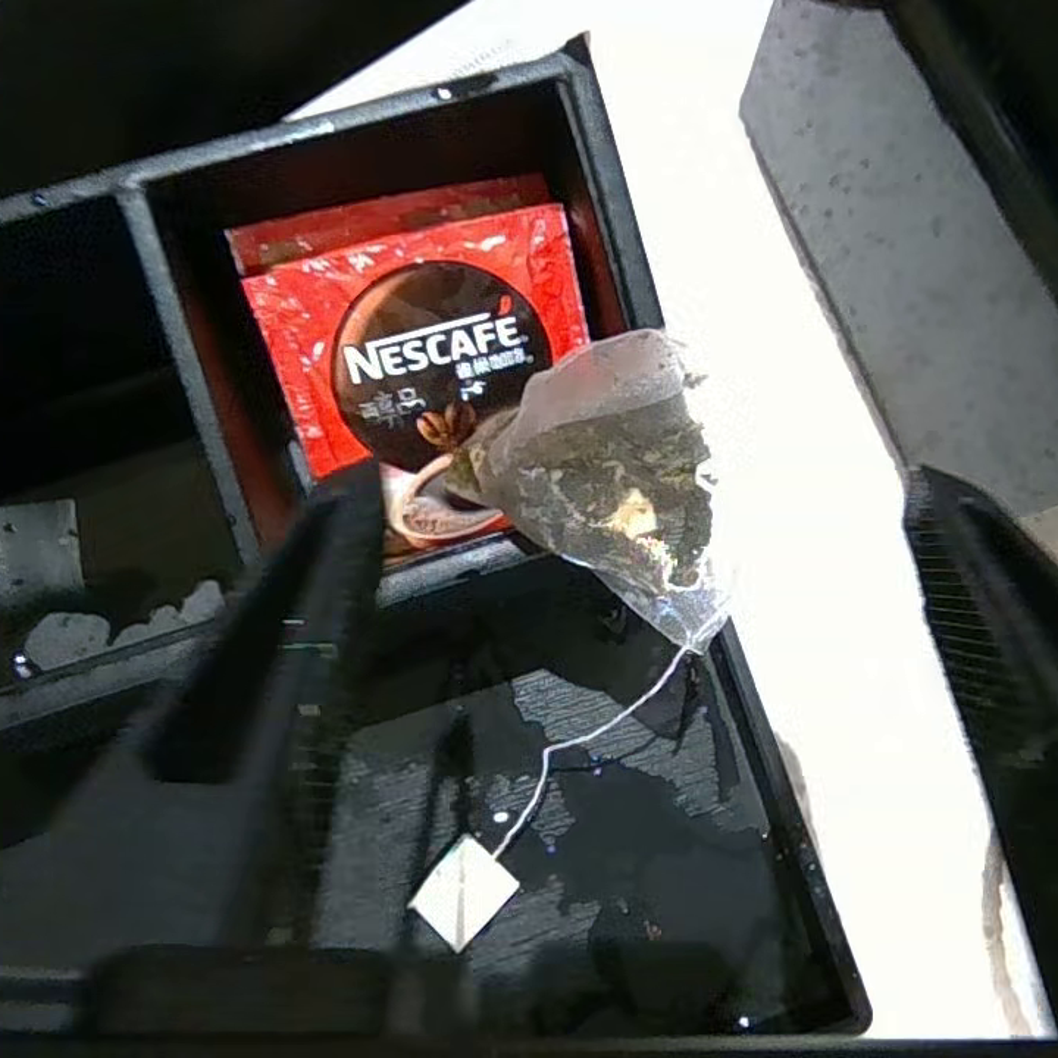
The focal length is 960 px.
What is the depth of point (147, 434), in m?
0.224
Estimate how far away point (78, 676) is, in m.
0.158
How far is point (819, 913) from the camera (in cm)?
21.9
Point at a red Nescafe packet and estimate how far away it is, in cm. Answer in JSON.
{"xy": [413, 321], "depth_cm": 18.8}
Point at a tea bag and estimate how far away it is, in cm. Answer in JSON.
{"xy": [589, 460], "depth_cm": 14.2}
